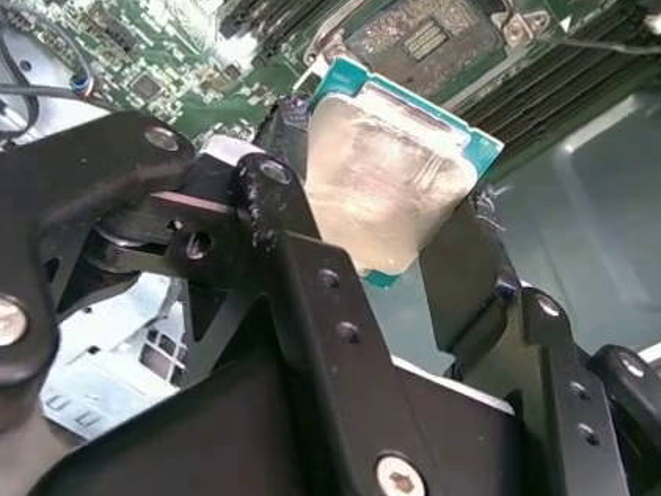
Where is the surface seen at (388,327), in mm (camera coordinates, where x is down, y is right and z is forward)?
(42, 31, 333)

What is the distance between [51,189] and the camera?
0.264ft

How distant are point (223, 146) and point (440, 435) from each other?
0.070 meters

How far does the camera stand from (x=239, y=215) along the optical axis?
105 millimetres

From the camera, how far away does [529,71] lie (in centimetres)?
30.1

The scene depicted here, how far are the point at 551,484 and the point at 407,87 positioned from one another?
0.255 m

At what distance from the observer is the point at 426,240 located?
0.156m

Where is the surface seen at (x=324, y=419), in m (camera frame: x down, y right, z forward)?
(0.018, -0.001, 0.066)

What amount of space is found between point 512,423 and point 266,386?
3.9 centimetres

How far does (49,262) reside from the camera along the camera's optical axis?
0.282 ft

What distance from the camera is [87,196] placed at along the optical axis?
0.083 meters

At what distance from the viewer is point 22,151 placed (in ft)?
0.275

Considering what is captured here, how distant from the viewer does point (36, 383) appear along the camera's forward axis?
0.202 ft

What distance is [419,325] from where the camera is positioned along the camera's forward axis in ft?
1.039

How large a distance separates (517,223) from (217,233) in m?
0.235

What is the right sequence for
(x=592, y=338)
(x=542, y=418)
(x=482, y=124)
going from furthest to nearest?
1. (x=482, y=124)
2. (x=592, y=338)
3. (x=542, y=418)

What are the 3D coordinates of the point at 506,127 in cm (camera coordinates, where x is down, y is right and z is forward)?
(-6.2, 9.1, 31.9)

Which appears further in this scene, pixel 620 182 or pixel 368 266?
pixel 620 182

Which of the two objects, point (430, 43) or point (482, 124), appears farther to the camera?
point (482, 124)

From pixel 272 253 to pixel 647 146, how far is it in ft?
0.842

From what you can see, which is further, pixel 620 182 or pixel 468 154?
pixel 620 182

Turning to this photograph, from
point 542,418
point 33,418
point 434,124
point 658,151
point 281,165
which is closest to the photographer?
point 33,418

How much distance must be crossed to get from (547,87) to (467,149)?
0.618 feet
